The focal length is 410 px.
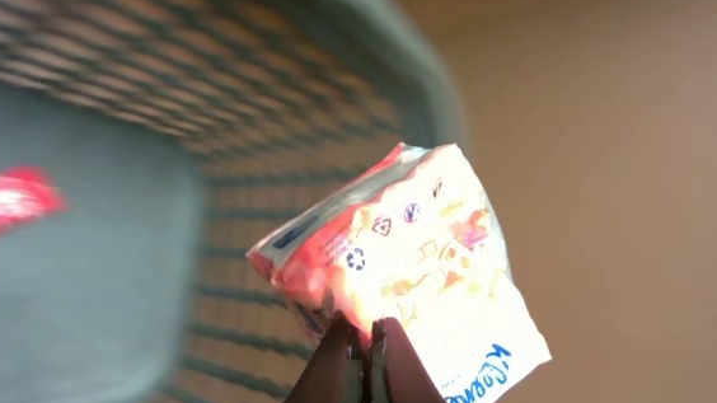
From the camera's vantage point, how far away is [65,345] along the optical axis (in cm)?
30.1

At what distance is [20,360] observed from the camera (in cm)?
28.0

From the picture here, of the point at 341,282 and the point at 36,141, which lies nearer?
the point at 341,282

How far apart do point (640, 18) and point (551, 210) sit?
242 mm

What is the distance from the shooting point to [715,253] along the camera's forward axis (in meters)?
0.421

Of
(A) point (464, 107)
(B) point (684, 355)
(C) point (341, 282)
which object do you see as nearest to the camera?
(C) point (341, 282)

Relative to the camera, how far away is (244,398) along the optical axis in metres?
0.325

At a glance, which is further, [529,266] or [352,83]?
[529,266]

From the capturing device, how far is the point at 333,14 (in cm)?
22.4

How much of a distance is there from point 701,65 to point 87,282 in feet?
2.028

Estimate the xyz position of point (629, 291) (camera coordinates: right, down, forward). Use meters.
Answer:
(0.311, 0.103, 0.464)

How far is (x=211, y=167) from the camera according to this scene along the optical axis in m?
0.383

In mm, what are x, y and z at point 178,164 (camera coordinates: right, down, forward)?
(-160, -33, 368)

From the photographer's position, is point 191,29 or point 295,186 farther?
point 295,186

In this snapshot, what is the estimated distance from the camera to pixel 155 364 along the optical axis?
1.161ft

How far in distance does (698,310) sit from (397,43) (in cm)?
44.0

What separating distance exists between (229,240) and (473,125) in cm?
36.9

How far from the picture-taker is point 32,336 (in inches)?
11.20

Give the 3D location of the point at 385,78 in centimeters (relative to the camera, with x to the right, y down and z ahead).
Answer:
(1.8, -8.3, 27.5)

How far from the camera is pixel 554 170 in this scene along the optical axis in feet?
1.675

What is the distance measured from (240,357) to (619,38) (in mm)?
532

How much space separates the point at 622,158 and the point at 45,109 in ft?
1.820

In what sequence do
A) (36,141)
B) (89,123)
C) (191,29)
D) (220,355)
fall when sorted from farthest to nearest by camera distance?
(220,355), (89,123), (36,141), (191,29)
